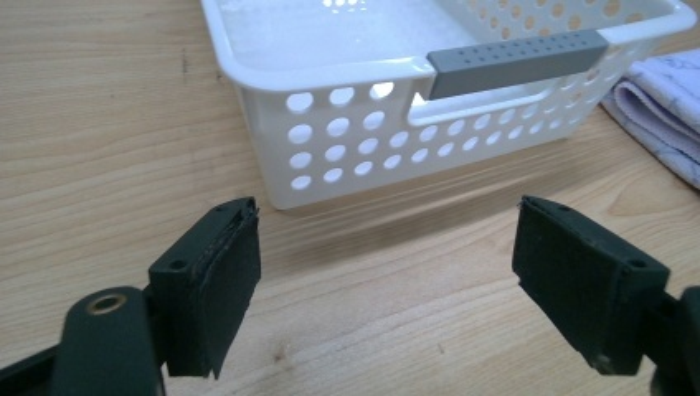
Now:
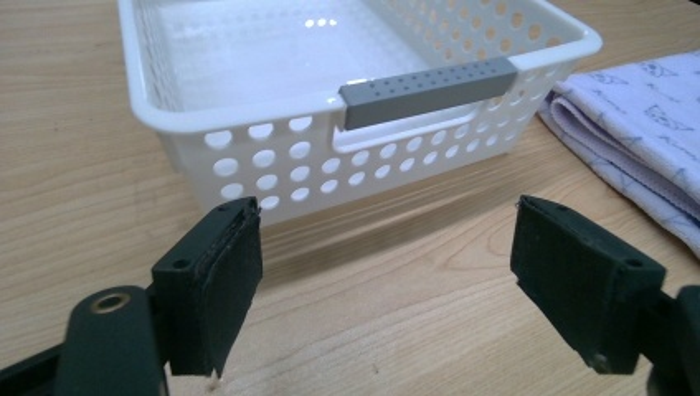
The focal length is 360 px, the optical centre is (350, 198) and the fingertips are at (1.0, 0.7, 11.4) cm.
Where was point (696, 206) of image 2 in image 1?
out of view
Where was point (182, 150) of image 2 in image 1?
[261, 112]
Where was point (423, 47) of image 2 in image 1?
[477, 26]
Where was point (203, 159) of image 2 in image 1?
[281, 123]
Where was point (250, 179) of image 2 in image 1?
[320, 148]
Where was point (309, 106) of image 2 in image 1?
[395, 71]
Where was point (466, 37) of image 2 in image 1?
[528, 14]
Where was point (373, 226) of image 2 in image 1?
[431, 206]
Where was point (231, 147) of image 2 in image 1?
[310, 112]
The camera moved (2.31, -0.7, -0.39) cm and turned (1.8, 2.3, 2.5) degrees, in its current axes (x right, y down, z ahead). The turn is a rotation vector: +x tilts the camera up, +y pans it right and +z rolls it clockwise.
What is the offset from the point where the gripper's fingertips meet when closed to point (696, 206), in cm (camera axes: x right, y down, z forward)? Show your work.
Same point in image 1: out of view, so can't triangulate
Estimated depth ≈ 19.4 cm
Right of the camera ≈ 18.9 cm
Down from the camera ≈ 0.4 cm
From the fingertips = (right, down, depth) - fingertips = (18.9, 0.4, 19.4) - (1.0, 0.7, 11.4) = (17.9, -0.3, 8.0) cm
Between the fingers? no
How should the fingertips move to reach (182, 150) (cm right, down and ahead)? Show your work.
Same point in image 1: (261, 112)
Lens distortion: small
Without the rotation = (261, 112) rotated by (-1.8, -2.3, -2.5) degrees = (243, 127)
Disparity in x = 243 - 182 = 61 px
Pixels from centre = 243 - 350 = -107 px
Depth = (focal length × move right - pixels from centre × move ahead) / disparity = (360 × 2.31 - (-107) × (-0.39)) / 61 = (831.6 - 41.73) / 61 = 789.87 / 61 = 12.9 cm
Right of the camera = (x - centre x) × depth / focal length = (182 - 350) × 12.9 / 360 = -6.0 cm
Down from the camera = (y - centre y) × depth / focal length = (150 - 198) × 12.9 / 360 = -1.7 cm
From the fingertips = (right, down, depth) - fingertips = (-6.0, -1.7, 12.9) - (1.0, 0.7, 11.4) = (-7.0, -2.4, 1.5) cm
Between the fingers? no
